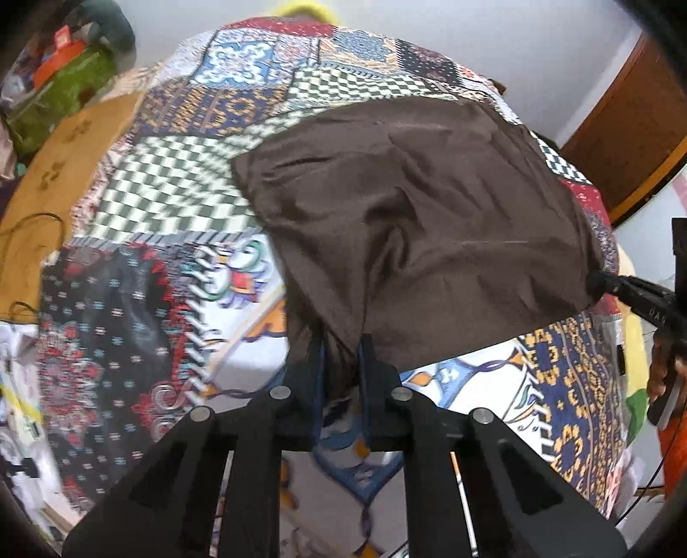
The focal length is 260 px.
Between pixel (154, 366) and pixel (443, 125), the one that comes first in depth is pixel (154, 366).
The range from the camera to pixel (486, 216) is 16 centimetres.
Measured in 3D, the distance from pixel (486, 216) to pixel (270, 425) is 18 centimetres.
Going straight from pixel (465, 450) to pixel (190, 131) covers 40 centimetres.
